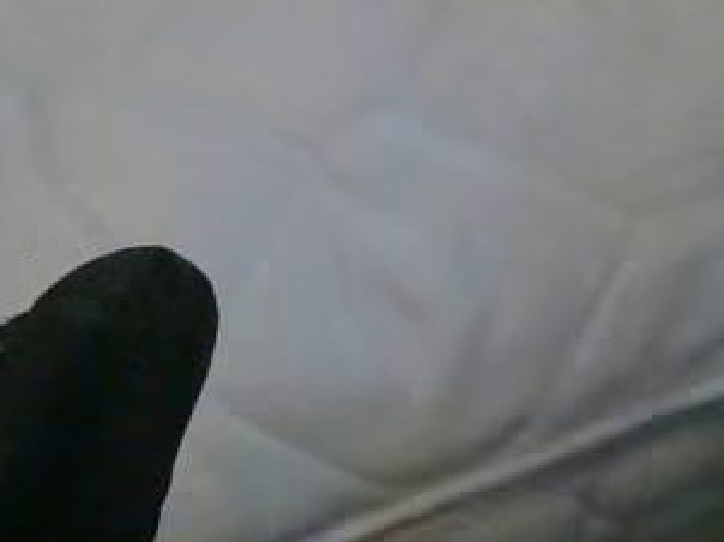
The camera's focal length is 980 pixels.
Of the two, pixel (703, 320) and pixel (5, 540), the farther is pixel (703, 320).
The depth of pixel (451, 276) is 32.5 centimeters.
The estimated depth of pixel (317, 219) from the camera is 33.7 centimeters.
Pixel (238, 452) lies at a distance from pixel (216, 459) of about 0.7 centimeters.
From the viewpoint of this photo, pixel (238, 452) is 32.9 centimeters away.
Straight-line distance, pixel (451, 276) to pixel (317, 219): 5.0 centimeters.
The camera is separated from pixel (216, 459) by 33.0 centimeters.
